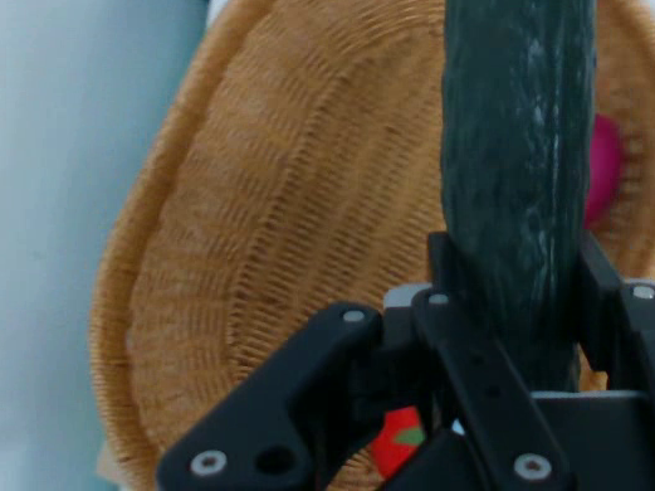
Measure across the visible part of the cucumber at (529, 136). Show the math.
Actual size ≈ 3.3 cm
Endpoints: (443, 136), (590, 137)
Size in the image = √((590 − 443)² + (137 − 136)²) = 147 px
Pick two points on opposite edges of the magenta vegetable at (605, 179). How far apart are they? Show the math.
Actual size ≈ 5.2 cm
Endpoints: (602, 218), (610, 120)
Size in the image = √((610 − 602)² + (218 − 120)²) = 98 px
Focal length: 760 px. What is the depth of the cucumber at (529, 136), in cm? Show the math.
Distance = focal length × actual size / size in the image = 760 × 3.3 / 147 = 17.1 cm
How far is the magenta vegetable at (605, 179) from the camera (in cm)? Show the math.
Distance = focal length × actual size / size in the image = 760 × 5.2 / 98 = 40.3 cm
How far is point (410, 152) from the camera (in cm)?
45.2
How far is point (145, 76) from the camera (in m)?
0.733
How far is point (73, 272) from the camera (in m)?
0.648
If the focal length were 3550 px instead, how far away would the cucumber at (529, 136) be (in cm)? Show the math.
Distance = focal length × actual size / size in the image = 3550 × 3.3 / 147 = 79.7 cm
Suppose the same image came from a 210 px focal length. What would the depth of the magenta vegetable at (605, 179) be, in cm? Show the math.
Distance = focal length × actual size / size in the image = 210 × 5.2 / 98 = 11.1 cm
